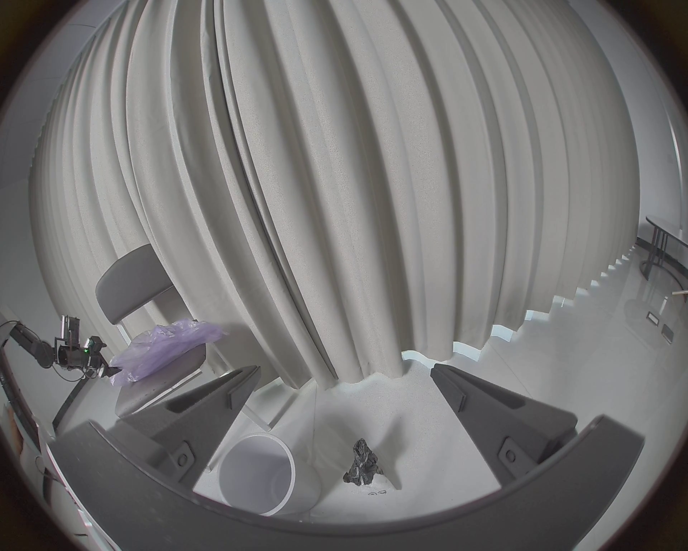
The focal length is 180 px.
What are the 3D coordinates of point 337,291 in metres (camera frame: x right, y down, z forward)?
(-0.019, 0.042, 0.534)

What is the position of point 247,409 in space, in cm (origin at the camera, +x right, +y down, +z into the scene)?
(-34.3, 47.0, 52.1)

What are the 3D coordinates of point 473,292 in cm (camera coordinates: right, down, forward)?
(43.3, 5.5, 54.1)

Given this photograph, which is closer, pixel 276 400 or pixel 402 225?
pixel 402 225

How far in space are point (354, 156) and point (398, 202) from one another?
0.176 m

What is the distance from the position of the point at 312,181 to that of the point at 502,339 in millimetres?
956

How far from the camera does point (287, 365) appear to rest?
67.0 cm

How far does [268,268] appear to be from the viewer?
18.08 inches

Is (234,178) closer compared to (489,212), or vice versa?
(234,178)

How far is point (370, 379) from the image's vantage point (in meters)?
0.708

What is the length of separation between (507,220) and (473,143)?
28.0 cm

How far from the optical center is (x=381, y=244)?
0.458 metres

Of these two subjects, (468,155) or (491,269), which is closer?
(468,155)

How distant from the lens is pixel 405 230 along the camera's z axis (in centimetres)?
50.1

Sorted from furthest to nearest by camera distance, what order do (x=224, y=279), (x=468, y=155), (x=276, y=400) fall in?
(x=276, y=400) → (x=224, y=279) → (x=468, y=155)

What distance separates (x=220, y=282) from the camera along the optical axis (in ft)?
1.925

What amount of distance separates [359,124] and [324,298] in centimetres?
47.6

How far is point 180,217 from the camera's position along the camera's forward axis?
467mm

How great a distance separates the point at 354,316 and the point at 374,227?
284mm

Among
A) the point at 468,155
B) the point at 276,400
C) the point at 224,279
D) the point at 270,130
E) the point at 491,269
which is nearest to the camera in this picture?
the point at 270,130

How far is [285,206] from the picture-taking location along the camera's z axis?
0.416 m

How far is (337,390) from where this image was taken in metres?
0.705

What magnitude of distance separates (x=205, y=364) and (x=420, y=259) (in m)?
0.692
